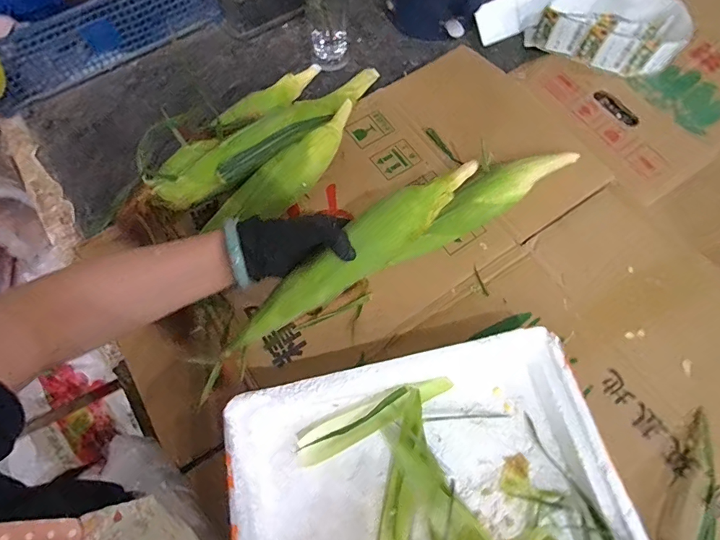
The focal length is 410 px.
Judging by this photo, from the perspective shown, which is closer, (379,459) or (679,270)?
(379,459)

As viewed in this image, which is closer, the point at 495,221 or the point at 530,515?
the point at 530,515

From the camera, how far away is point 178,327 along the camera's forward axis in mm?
505

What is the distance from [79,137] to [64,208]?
0.423 ft

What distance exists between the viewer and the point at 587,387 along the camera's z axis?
1.589ft

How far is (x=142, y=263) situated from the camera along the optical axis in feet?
1.18

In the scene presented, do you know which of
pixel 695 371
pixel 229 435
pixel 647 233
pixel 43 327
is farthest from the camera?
pixel 647 233

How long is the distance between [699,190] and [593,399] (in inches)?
13.51

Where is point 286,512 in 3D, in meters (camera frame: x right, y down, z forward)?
(-0.073, 0.239, 0.414)

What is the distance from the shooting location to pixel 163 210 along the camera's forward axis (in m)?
0.55

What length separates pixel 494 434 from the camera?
1.450 feet

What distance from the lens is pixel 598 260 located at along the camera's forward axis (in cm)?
53.8

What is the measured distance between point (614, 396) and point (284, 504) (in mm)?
376

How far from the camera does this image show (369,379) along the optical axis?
439mm

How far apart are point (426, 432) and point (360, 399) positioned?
7.6 centimetres

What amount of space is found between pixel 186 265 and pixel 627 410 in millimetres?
494

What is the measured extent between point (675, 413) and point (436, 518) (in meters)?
0.29

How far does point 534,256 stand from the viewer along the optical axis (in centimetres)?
54.2

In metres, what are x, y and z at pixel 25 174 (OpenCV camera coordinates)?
(-0.503, -0.144, 0.605)

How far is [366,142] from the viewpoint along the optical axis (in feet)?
1.98

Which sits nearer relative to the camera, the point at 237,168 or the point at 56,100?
the point at 237,168

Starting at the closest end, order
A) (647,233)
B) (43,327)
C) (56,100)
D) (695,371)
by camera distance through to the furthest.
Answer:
(43,327), (695,371), (647,233), (56,100)

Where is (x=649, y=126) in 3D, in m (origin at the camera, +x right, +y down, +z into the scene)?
(0.431, -0.215, 0.626)
